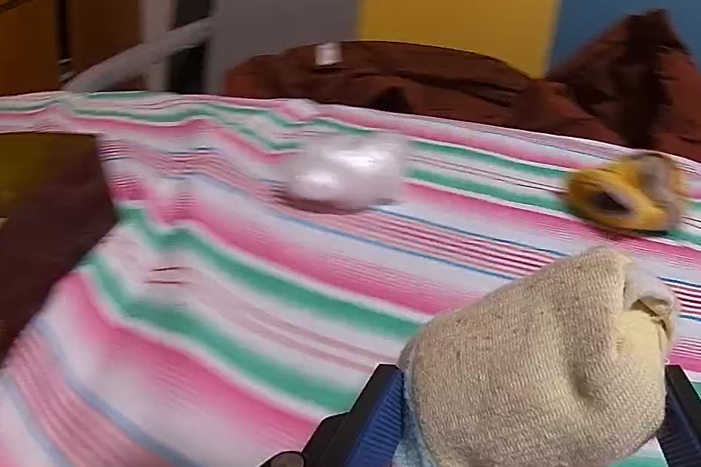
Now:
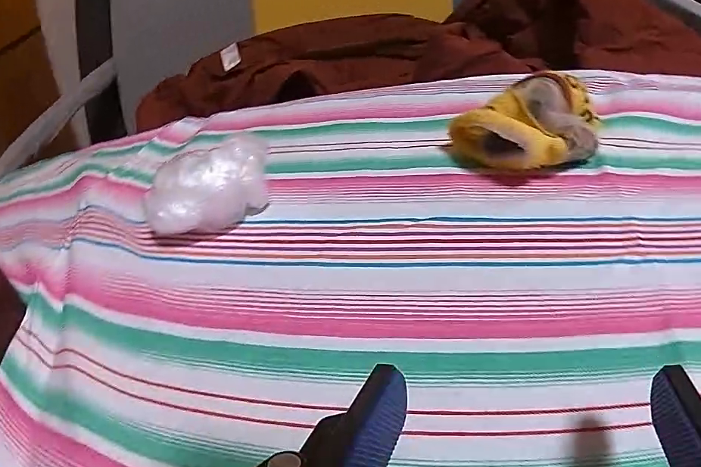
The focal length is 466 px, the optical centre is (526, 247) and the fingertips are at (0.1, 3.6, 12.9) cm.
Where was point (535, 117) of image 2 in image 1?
[643, 188]
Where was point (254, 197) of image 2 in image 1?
[391, 191]
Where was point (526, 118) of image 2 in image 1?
[637, 187]
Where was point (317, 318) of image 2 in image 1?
[441, 305]
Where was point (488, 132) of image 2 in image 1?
[601, 191]
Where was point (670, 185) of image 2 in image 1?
out of view
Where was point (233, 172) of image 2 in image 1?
[377, 163]
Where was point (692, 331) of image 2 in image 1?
out of view
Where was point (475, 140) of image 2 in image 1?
[586, 194]
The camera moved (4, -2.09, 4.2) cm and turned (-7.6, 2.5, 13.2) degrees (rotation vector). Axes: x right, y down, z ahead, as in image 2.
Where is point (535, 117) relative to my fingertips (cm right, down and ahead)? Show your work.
In image 1: (643, 188)
Lens distortion: small
Corrected for the turn = (643, 188) rotated by (7.6, -2.5, -13.2) degrees = (601, 101)
Disparity in x = 601 − 535 = 66 px
Pixels from centre = 601 − 526 = 75 px
Depth = (focal length × move right − pixels from centre × move ahead) ÷ disparity = (466 × 4 − 75 × 4.2) ÷ 66 = (1864 − 315) ÷ 66 = 1549 ÷ 66 = 23.5 cm
Right of the camera ≈ 0.5 cm
Down from the camera ≈ -6.8 cm
Offset = (right, down, depth) − fingertips = (0.5, -6.8, 23.5) − (0.1, 3.6, 12.9) = (0.4, -10.4, 10.6) cm
Between the fingers? no
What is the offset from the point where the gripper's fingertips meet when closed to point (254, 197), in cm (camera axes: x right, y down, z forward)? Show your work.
In image 1: (391, 191)
Lens distortion: too large to triangulate
Depth by eye ≈ 21.0 cm
Right of the camera ≈ -14.0 cm
Down from the camera ≈ -2.5 cm
Offset = (right, down, depth) − fingertips = (-14.0, -2.5, 21.0) − (0.1, 3.6, 12.9) = (-14.1, -6.1, 8.1) cm
Between the fingers? no
